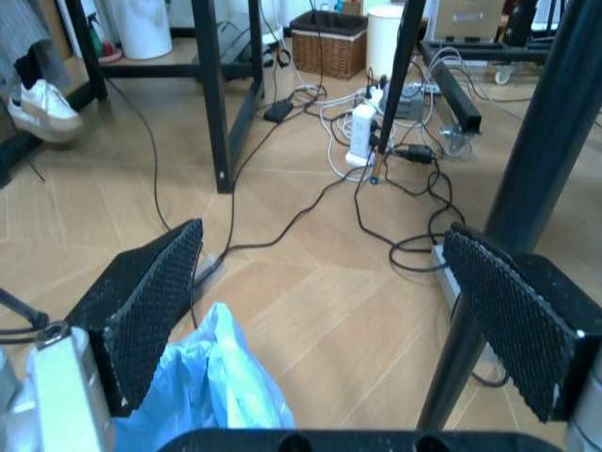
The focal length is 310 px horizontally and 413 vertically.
I'd like the distance from the camera to the crinkly light-blue bag seen at [219, 384]. The distance between the camera and the crinkly light-blue bag seen at [219, 384] comes out to 37.0cm.
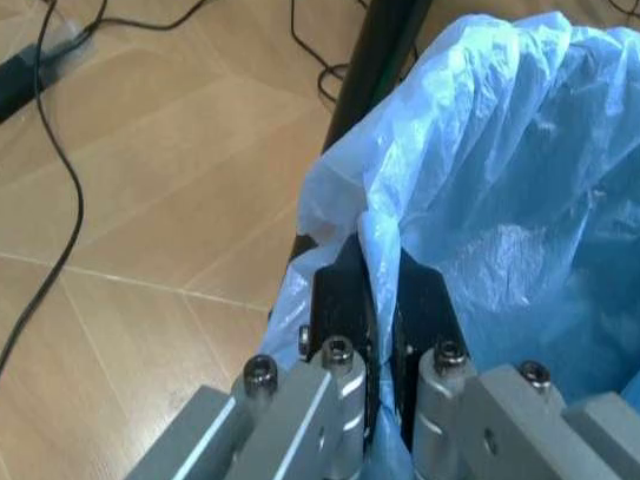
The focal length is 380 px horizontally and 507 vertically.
I'd like the distance from the camera to the puffy light-blue bag seen at [519, 172]. The distance between the camera and the puffy light-blue bag seen at [519, 172] comes out to 16.8cm.
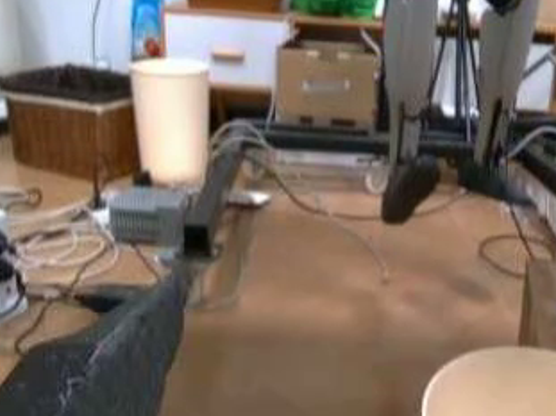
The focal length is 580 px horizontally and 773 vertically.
I'd like the distance from the camera to point [206, 295]. The distance between the camera and point [206, 295] comes out to 131.2cm.
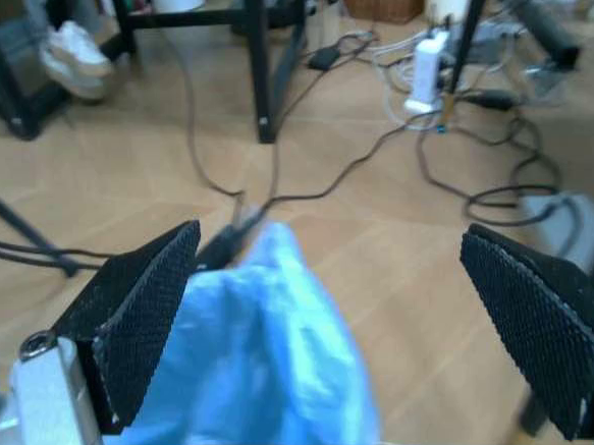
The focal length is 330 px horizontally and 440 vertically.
I'd like the distance from the camera to point [73, 5]. The distance between the camera and point [73, 5] comes out to 111.8cm.
